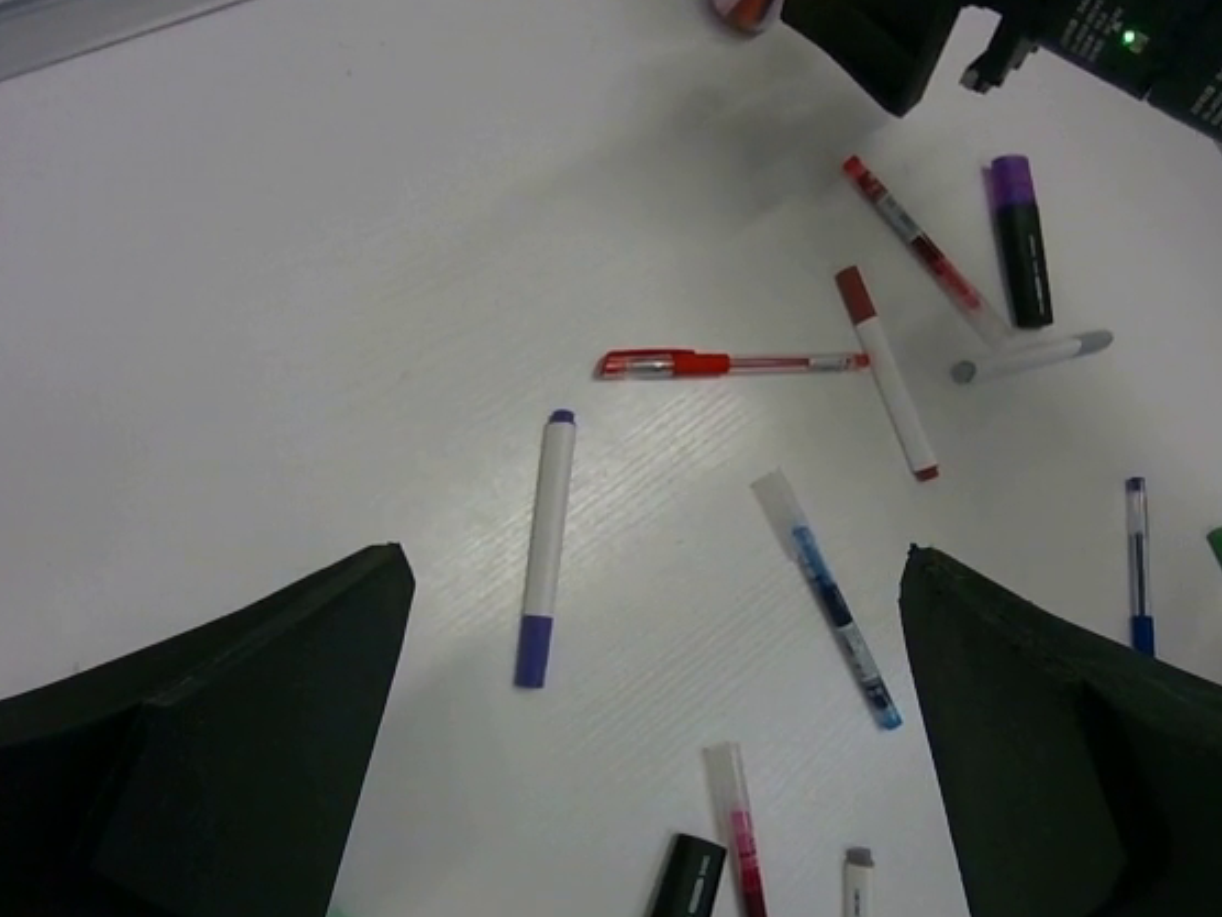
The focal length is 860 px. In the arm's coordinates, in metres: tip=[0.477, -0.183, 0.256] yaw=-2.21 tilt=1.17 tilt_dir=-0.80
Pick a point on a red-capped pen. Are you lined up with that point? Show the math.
Red-capped pen: at (620, 361)
Spot straight below the gripper: (477, 647)
Gap right in the image ≈ 0.058 m
Gap up in the image ≈ 0.132 m
Image right, in the arm's axes = (cos(yaw), sin(yaw)) = (cos(-2.21), sin(-2.21)) = (-0.597, -0.803)
Image up, in the arm's axes = (-sin(yaw), cos(yaw)) = (0.803, -0.597)
Move = gap right · image right + gap up · image up = 0.058 · (-0.597, -0.803) + 0.132 · (0.803, -0.597) = (0.071, -0.125) m
New position = tip + move = (0.477, -0.183) + (0.071, -0.125) = (0.548, -0.308) m
Distance to move = √(0.071² + (-0.125)²) = 0.144 m
Lined up (within 0.02 m)? 0.144 ≥ 0.02, so no
